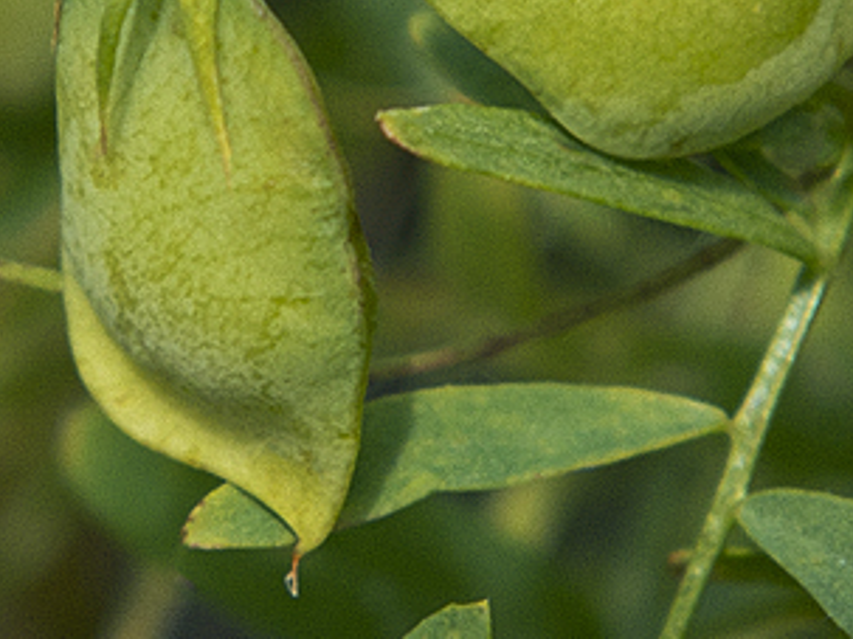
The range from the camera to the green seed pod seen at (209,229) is 4.6 centimetres.
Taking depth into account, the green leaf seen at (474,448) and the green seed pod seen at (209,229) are 0.9 centimetres apart.
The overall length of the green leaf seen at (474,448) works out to 1.2 centimetres.
